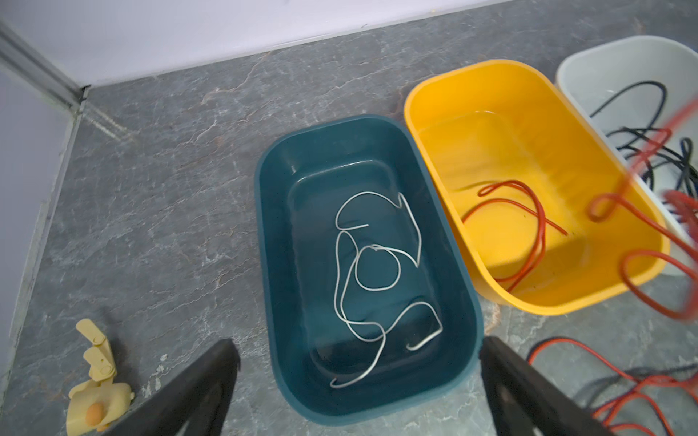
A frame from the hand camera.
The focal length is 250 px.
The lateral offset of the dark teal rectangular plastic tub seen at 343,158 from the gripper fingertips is 0.9 centimeters left.
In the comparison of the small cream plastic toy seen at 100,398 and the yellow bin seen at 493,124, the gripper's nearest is the small cream plastic toy.
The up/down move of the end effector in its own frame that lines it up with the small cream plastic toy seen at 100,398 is 14.4 centimeters down.
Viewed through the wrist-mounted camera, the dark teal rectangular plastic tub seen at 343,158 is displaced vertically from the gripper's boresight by 1.0 centimeters up.
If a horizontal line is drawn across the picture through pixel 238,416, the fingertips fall above it.
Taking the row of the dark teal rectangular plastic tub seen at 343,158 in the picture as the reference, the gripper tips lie below it.
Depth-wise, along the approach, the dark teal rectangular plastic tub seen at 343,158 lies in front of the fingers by 23.9 centimeters.
